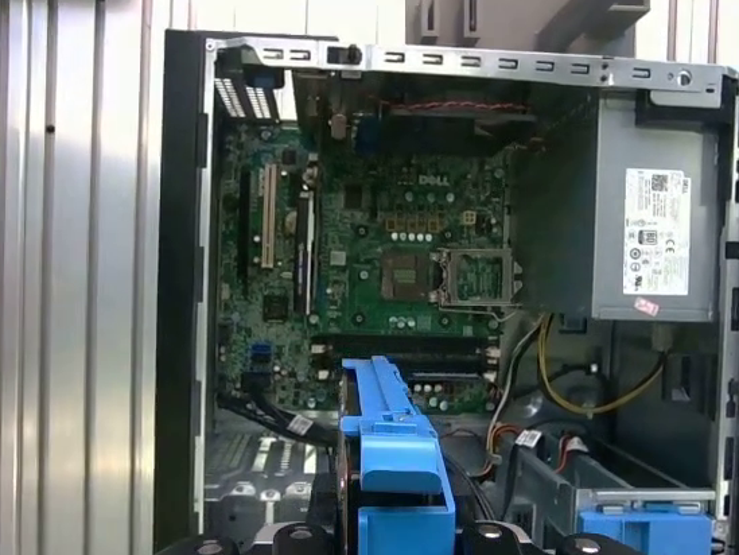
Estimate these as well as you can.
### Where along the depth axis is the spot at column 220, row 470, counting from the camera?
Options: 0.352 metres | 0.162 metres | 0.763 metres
0.352 metres

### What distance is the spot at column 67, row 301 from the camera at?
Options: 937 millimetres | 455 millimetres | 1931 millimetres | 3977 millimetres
455 millimetres

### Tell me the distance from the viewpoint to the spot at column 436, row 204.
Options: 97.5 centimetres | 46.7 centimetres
46.7 centimetres

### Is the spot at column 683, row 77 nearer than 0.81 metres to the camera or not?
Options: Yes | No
Yes

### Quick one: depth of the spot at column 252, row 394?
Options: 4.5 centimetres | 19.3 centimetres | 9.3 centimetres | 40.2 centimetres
40.2 centimetres

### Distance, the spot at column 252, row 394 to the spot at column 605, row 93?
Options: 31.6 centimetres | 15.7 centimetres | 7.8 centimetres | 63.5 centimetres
31.6 centimetres

